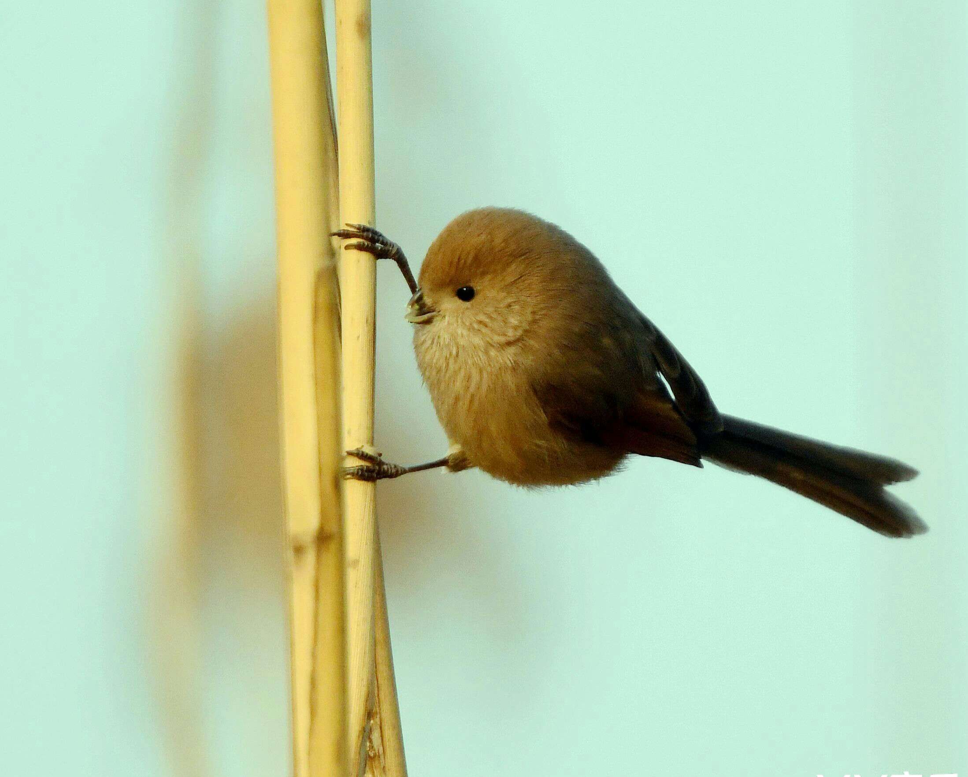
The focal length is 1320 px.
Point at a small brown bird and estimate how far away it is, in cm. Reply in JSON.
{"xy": [586, 377], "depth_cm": 27.4}
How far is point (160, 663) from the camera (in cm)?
21.1
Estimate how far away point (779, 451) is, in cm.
29.6
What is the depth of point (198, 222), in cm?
21.9
